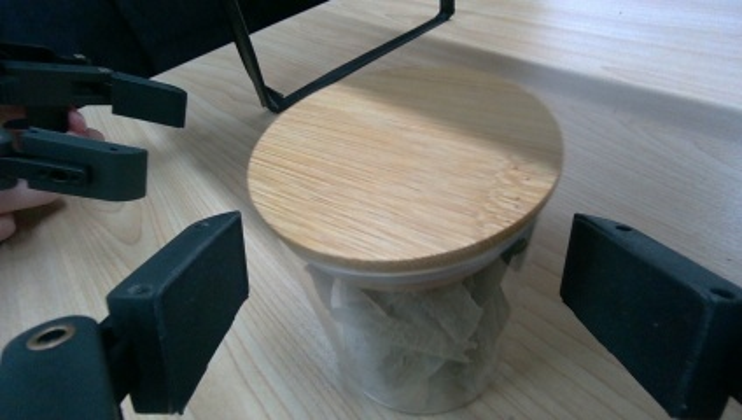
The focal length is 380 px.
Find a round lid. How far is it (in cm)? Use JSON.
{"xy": [405, 165], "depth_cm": 7.7}
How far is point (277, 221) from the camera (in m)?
0.072
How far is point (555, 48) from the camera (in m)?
0.277
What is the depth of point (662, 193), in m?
0.170
